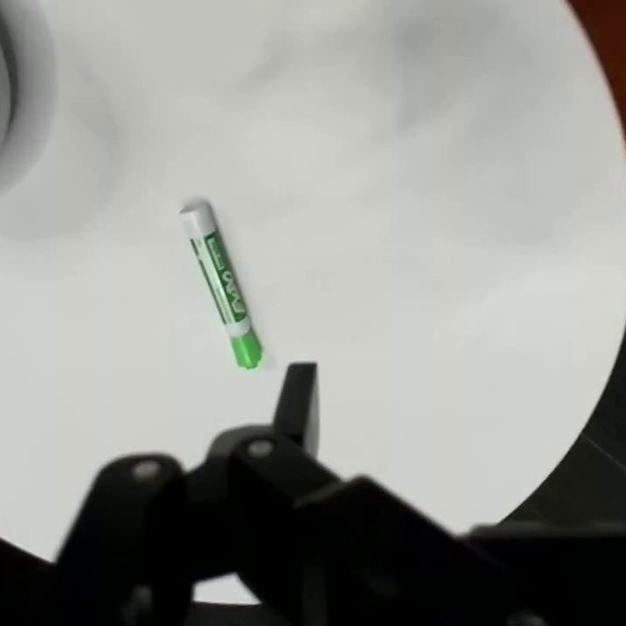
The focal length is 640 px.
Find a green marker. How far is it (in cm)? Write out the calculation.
Position in the image: (199, 220)
Opposite edges: (192, 200), (251, 367)
Span in pixels = √((251 − 192)² + (367 − 200)²) = 177 px
Real span ≈ 12.5 cm
Depth = focal length × real span ÷ span in pixels = 640 × 12.5 ÷ 177 = 45.2 cm
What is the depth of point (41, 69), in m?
0.39
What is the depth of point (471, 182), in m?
0.41
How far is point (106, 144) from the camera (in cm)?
40.9
